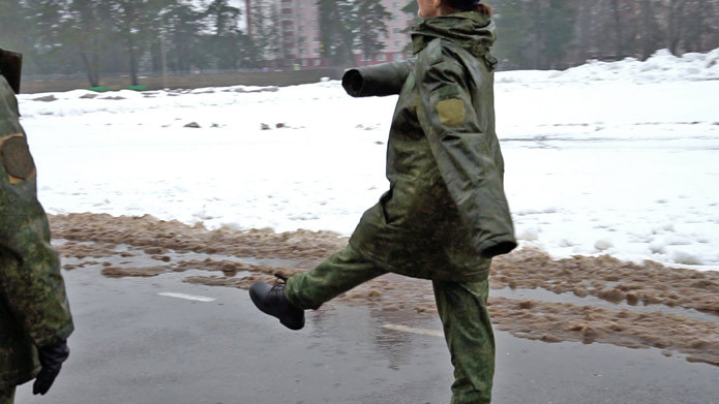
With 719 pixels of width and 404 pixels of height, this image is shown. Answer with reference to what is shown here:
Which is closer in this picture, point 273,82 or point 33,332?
point 33,332

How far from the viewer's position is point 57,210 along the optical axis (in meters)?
11.9

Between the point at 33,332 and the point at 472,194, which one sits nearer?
the point at 33,332

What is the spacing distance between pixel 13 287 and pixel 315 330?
11.7 ft

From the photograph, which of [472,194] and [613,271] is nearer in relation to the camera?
[472,194]

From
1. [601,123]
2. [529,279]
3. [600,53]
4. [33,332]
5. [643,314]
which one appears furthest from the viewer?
[600,53]

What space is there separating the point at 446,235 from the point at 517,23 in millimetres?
70396

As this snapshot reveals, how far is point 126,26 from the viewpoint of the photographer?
2959 inches

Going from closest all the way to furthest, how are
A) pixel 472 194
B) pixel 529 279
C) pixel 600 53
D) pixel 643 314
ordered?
pixel 472 194
pixel 643 314
pixel 529 279
pixel 600 53

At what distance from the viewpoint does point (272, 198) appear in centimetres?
1191

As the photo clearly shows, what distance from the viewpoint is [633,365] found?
4911 millimetres

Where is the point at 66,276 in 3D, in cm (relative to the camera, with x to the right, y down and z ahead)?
(-235, 60, 766)

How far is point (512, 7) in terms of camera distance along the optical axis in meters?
72.2

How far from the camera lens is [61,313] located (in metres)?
2.37

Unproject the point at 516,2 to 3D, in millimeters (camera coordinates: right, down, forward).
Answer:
(11728, -14907, 72454)

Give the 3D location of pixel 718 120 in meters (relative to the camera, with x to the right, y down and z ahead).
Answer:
(7.94, -1.81, 21.65)

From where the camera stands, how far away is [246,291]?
22.7ft

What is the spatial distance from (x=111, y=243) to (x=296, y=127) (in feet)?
56.9

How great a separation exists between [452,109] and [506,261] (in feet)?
15.4

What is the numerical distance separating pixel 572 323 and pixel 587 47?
228 ft

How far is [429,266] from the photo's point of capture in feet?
11.4

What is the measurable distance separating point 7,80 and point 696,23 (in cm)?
6872

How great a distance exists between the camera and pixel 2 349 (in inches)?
92.8
